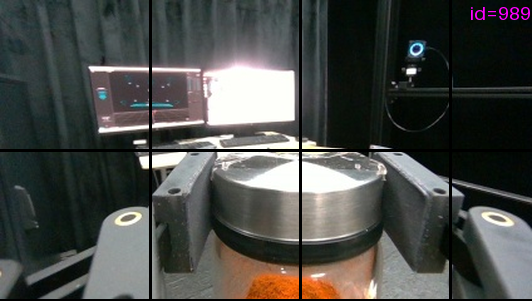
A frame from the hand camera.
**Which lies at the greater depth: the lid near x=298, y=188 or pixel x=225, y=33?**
pixel x=225, y=33

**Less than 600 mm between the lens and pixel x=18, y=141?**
No.

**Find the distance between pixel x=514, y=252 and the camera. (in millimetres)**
57

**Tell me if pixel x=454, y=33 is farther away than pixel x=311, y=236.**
Yes.

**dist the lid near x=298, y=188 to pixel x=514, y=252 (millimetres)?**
48

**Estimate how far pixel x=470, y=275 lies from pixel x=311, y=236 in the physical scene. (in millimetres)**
38

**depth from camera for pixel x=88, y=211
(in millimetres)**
1694

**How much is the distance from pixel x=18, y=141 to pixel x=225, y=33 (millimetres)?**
1261

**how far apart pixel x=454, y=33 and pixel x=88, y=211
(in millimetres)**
2164

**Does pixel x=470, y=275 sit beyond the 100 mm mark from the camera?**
No.

